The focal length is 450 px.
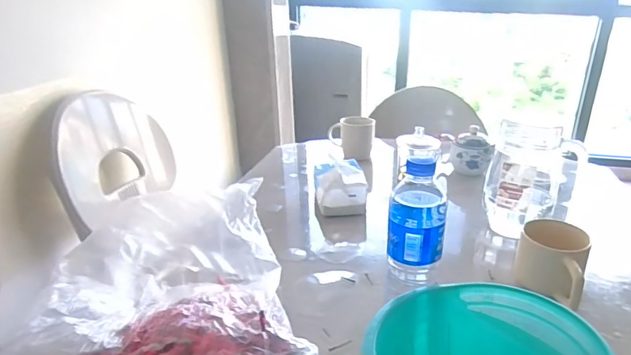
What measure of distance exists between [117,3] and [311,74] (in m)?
1.17

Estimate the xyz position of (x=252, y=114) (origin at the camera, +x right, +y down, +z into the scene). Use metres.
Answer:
(-0.282, -0.288, 2.198)

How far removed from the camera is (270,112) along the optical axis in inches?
84.34

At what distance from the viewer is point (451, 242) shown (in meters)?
0.91

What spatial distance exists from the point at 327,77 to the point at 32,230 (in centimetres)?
173.5

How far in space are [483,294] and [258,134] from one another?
1826mm

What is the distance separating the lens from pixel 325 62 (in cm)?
252.4

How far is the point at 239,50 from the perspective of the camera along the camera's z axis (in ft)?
6.95

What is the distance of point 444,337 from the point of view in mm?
467

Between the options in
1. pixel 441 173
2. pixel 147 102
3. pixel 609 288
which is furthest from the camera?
pixel 147 102

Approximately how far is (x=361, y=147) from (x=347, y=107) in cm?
159.2

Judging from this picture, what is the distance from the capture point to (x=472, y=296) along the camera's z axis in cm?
46.6

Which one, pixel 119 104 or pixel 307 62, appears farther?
pixel 307 62

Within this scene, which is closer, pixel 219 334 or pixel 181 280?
pixel 219 334

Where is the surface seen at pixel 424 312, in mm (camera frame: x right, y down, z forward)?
(116, 143, 460)

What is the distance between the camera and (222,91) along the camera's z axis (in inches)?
82.90

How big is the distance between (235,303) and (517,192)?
0.47 meters

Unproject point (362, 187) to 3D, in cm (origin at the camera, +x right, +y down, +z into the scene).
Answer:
(9.0, 1.9, 83.6)

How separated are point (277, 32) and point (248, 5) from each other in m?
0.17

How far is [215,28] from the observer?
2.03m

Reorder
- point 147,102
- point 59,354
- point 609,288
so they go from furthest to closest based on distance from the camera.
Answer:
point 147,102 → point 609,288 → point 59,354

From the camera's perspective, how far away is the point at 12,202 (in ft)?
3.69

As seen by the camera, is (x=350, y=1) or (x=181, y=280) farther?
(x=350, y=1)
